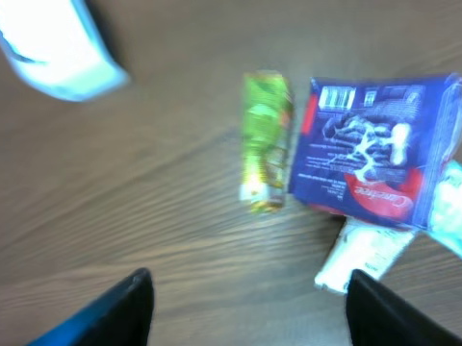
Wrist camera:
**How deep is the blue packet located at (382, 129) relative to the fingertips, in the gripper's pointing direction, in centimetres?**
16

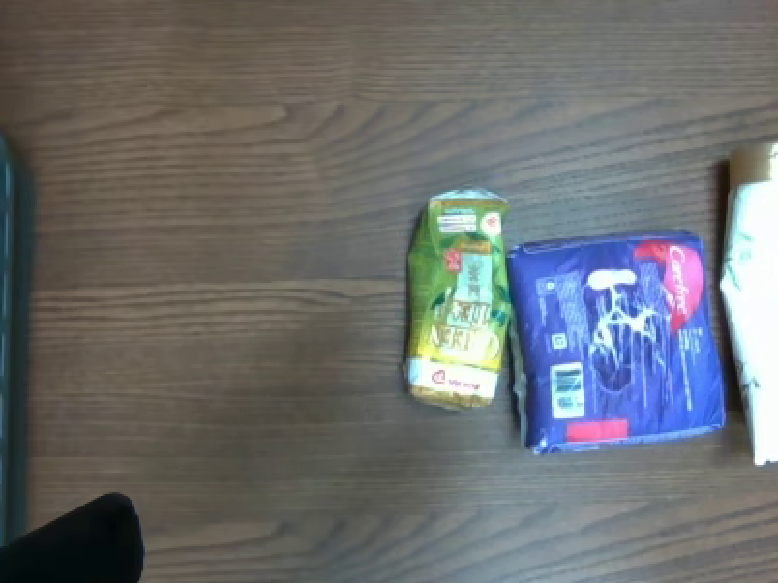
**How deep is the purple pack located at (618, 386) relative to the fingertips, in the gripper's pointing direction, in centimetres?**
25

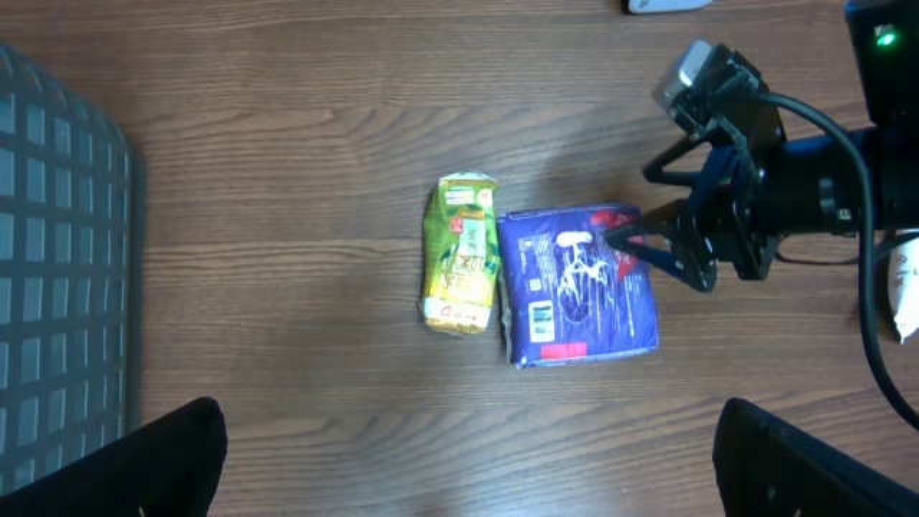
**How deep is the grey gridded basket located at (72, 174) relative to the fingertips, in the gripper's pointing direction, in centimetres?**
25

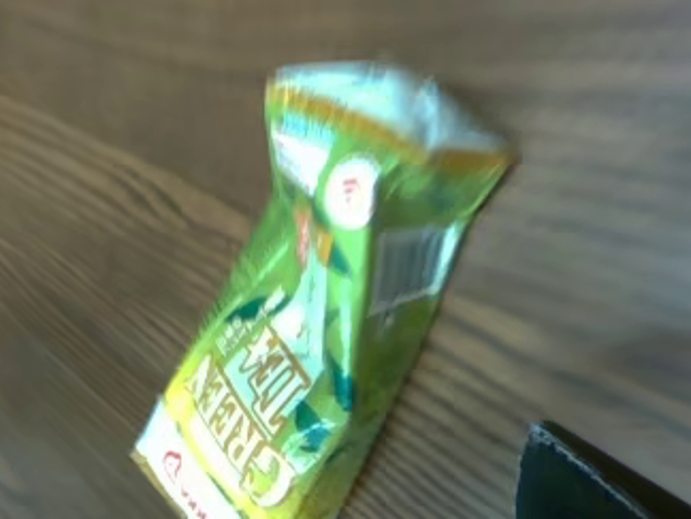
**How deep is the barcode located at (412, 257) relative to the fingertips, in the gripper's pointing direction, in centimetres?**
7

